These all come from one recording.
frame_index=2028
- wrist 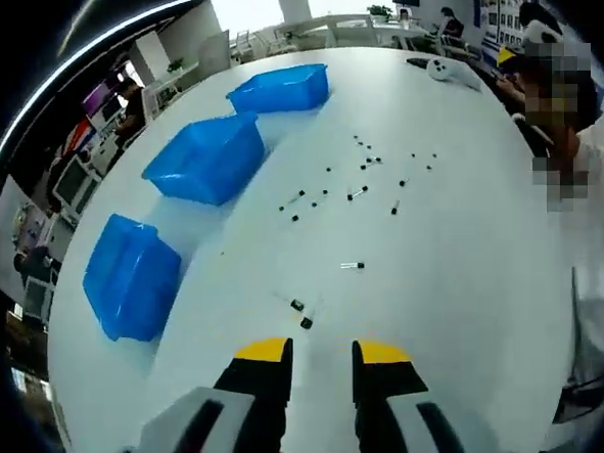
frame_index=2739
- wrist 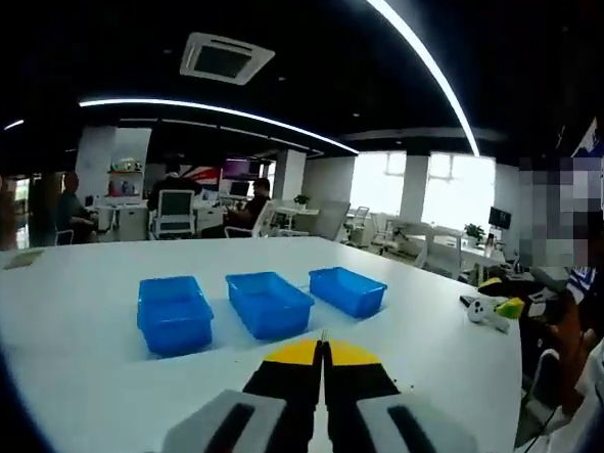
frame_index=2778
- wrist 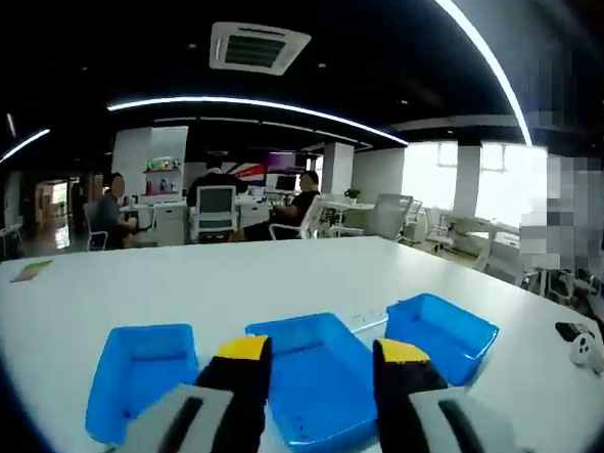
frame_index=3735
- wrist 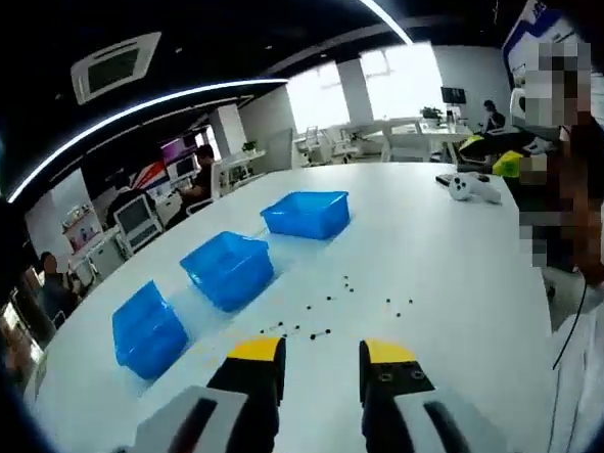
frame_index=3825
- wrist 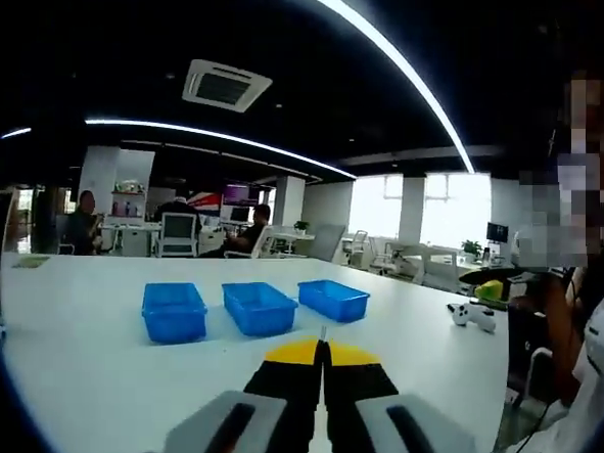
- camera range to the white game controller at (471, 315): 395 millimetres
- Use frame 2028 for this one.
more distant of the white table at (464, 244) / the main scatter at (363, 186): the main scatter
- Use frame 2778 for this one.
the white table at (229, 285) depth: 487 millimetres
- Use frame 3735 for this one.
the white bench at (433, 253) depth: 282 millimetres
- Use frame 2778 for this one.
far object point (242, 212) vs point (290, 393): point (242, 212)
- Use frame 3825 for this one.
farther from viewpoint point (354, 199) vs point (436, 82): point (354, 199)
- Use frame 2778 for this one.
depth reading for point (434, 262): 737 millimetres
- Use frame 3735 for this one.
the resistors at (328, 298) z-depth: 272 millimetres
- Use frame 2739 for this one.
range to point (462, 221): 3292 millimetres
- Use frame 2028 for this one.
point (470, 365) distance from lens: 97 millimetres
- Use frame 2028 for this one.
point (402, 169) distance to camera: 210 millimetres
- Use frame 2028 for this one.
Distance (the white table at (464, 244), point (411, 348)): 102 millimetres
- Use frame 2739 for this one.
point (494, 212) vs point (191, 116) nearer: point (494, 212)
